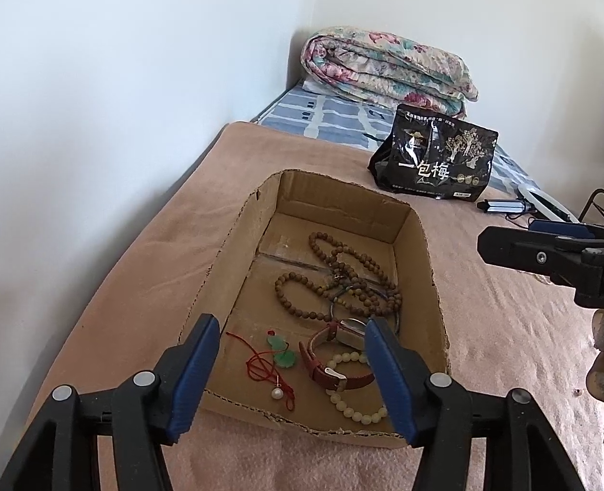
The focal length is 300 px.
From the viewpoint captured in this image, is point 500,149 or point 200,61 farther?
point 500,149

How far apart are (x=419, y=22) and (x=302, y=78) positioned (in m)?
0.775

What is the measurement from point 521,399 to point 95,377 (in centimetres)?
26.2

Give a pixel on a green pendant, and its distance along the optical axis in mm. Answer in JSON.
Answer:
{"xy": [282, 351], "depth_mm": 224}

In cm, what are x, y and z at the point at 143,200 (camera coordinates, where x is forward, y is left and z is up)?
(32.9, 19.8, 5.6)

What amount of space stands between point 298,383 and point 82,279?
23.0 cm

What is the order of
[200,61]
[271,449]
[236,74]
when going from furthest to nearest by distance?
[236,74] → [200,61] → [271,449]

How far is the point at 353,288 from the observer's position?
0.290m

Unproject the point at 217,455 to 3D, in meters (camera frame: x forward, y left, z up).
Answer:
(0.161, 0.057, -0.146)

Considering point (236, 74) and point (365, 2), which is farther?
point (365, 2)

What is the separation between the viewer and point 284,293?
0.275m

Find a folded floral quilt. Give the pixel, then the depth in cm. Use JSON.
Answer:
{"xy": [385, 68], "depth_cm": 97.8}

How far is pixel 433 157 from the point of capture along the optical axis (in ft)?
1.499

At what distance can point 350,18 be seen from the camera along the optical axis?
119.5 cm

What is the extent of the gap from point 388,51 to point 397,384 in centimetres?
116.7

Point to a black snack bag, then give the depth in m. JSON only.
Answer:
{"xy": [438, 159], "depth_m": 0.461}

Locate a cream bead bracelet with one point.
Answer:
(356,404)

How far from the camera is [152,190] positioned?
348 millimetres

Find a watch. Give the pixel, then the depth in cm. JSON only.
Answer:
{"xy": [337, 351], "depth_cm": 23.5}

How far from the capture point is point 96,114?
8.15 inches

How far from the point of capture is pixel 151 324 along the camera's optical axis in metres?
0.225

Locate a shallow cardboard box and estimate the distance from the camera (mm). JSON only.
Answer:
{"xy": [428, 289], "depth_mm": 241}

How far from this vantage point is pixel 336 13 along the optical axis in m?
1.184
